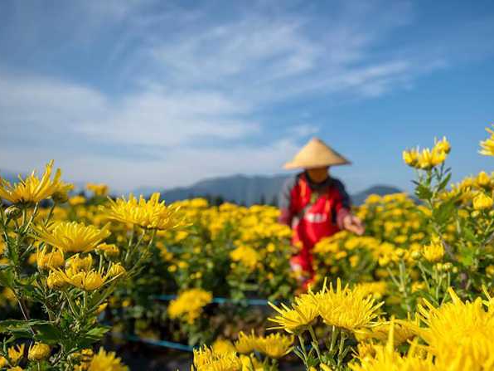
The depth at the yellow chrysanthemum flower at pixel [144, 212] is 36.2 cm.
The distance between the lens and the blurred flower at pixel [72, 236] is 33.7 cm.
The depth of the point at [486, 179] is 50.9 cm.
In this image, the depth of the point at [124, 209] is roughly 36.5 cm.
The 3D distance between the yellow chrysanthemum flower at pixel [144, 212] and the blurred flower at pixel [72, 236] comes to 6.0 cm.
The depth at the point at [146, 214] is 36.1 cm.
The distance from the point at [486, 179] to the point at [124, 209] is 42.5 cm.
